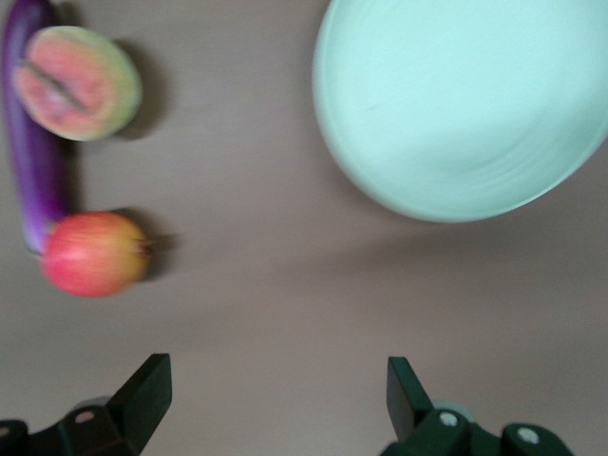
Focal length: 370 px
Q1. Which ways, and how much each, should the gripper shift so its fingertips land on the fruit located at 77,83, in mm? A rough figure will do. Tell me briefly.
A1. 152 mm to the left, 152 mm up and 117 mm forward.

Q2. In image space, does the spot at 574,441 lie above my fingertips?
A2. No.

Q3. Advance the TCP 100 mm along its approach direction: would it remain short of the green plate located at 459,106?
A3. yes

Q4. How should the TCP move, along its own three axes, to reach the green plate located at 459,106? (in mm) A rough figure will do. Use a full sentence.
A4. Go 138 mm to the right, 144 mm up and 153 mm forward.

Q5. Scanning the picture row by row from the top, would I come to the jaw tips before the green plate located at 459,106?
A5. No.

